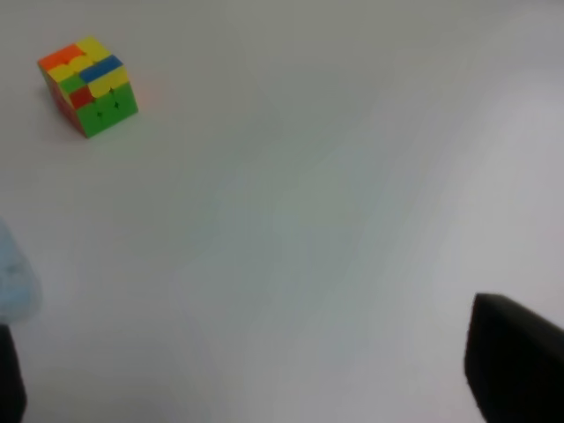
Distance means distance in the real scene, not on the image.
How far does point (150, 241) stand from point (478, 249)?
0.858 ft

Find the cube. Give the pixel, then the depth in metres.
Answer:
[89,84], 0.461 metres

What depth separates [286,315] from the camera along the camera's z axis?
15.52 inches

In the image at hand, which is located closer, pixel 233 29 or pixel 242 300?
pixel 242 300

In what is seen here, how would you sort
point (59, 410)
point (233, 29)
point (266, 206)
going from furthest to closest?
point (233, 29)
point (266, 206)
point (59, 410)

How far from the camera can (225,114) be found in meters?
0.519

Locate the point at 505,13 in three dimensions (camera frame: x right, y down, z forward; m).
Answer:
(0.250, -0.240, 0.627)

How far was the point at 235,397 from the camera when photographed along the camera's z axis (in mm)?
359

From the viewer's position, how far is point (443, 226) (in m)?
0.445

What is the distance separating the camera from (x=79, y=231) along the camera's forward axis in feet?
1.430

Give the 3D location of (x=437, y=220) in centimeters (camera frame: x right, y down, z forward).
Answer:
(12.4, -0.2, 44.9)

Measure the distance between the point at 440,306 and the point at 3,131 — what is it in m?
0.413

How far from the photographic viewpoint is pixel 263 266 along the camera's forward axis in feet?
1.373

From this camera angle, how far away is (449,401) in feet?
1.182

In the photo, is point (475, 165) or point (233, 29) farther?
point (233, 29)

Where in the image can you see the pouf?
[13, 282]

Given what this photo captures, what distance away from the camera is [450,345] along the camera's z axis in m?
0.384

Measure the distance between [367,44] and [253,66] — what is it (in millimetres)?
128

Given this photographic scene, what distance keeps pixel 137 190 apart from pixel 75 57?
13.1 cm
